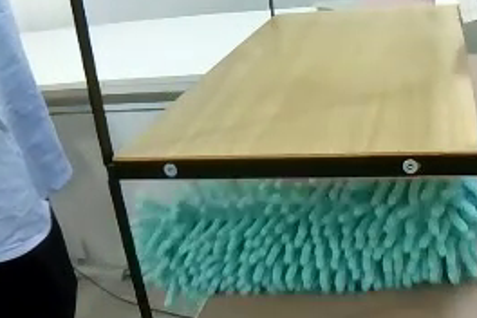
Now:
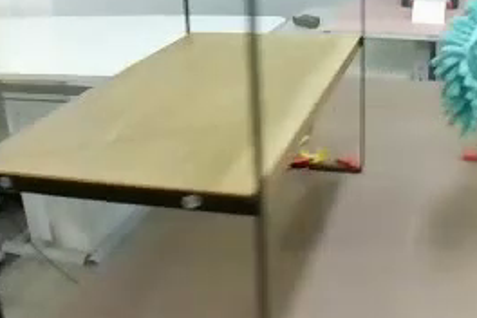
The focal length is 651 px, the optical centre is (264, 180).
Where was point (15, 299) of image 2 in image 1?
out of view
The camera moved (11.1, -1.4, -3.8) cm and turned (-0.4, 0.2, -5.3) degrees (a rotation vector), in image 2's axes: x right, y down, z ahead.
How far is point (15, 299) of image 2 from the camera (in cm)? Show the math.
Match in image 1: out of view, so can't triangulate
Depth ~ 190.7 cm
